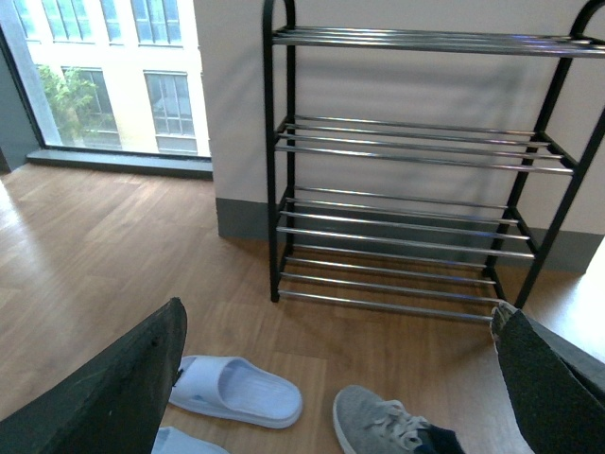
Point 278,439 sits 567 mm from the camera.
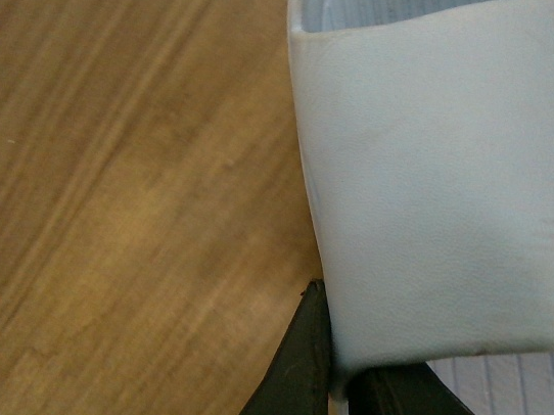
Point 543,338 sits 61 mm from the camera.
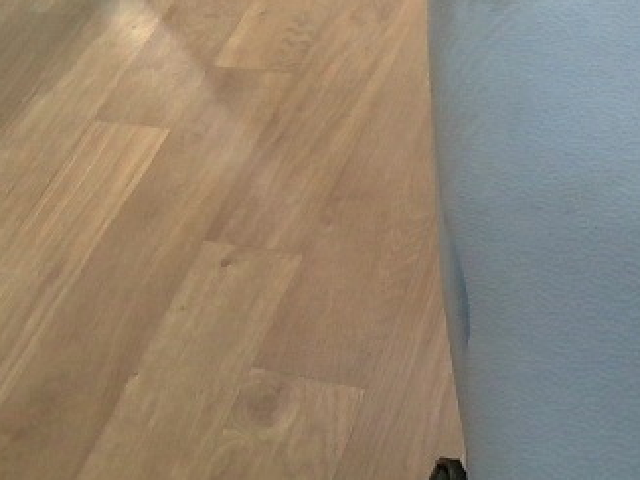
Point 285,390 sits 693 mm from the camera.
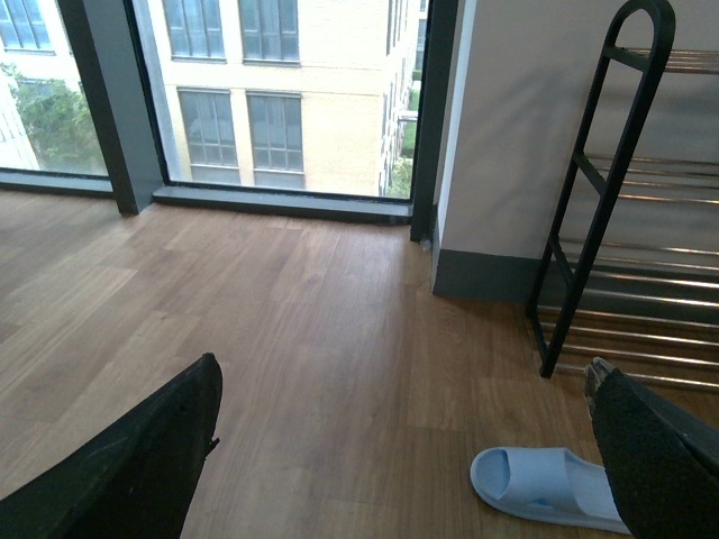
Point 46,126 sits 1541 mm from the camera.
